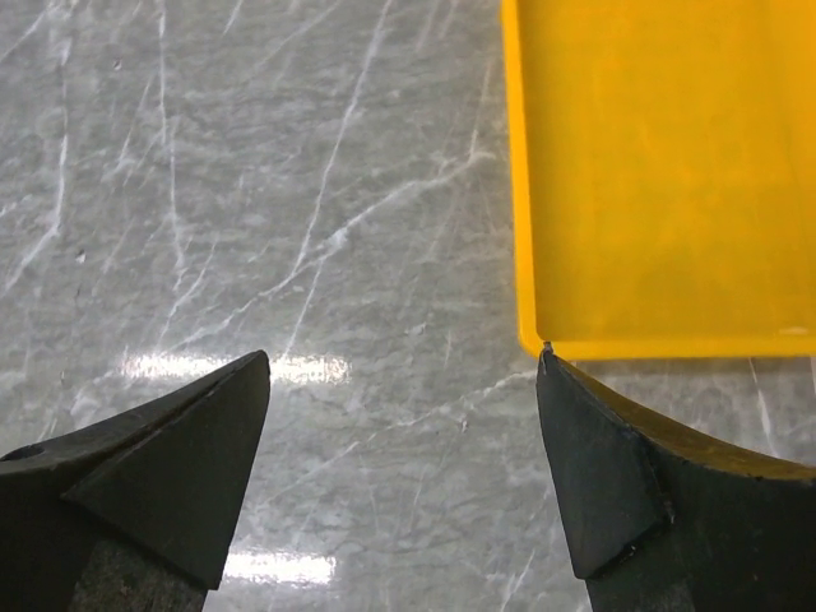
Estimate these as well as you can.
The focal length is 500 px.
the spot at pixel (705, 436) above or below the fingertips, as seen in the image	Below.
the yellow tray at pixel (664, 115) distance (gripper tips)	40 cm.
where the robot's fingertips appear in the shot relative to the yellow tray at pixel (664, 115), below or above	Below.
